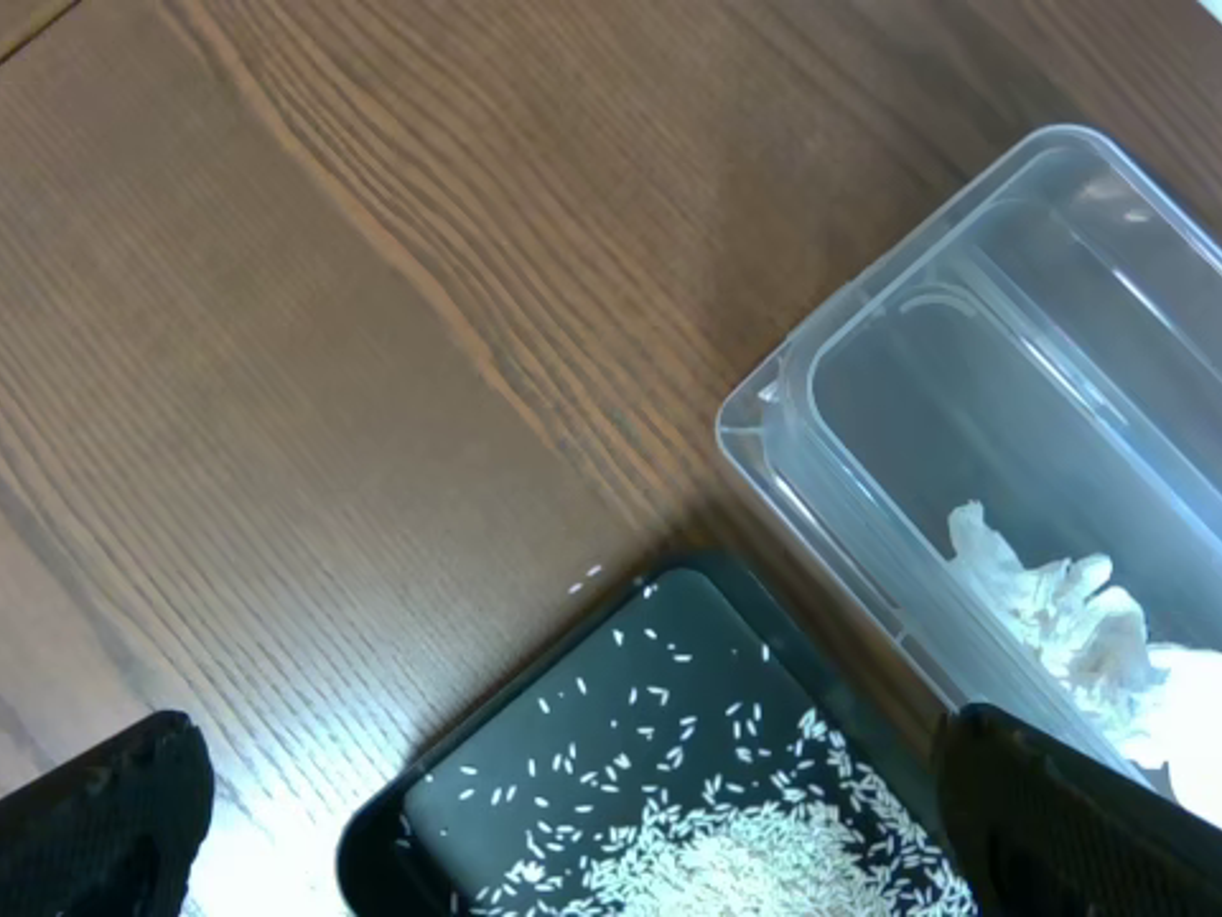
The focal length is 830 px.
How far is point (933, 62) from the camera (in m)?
0.37
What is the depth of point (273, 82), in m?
0.38
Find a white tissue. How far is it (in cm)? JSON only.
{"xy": [1174, 699], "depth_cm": 29.7}
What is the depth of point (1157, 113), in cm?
37.0
